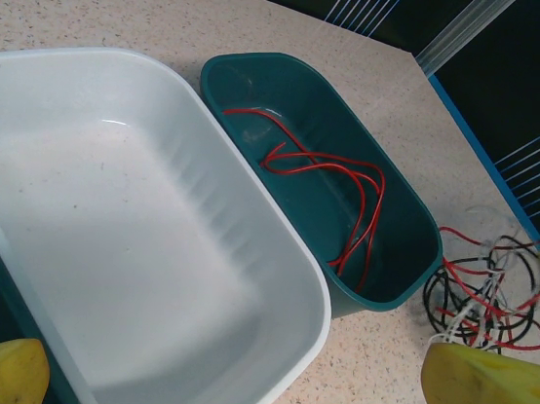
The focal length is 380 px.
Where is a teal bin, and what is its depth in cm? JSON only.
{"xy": [267, 88], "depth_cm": 39.1}
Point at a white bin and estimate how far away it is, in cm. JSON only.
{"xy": [112, 243], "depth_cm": 26.0}
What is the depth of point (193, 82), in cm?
39.0
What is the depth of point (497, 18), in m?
0.679
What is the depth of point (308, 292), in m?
0.249
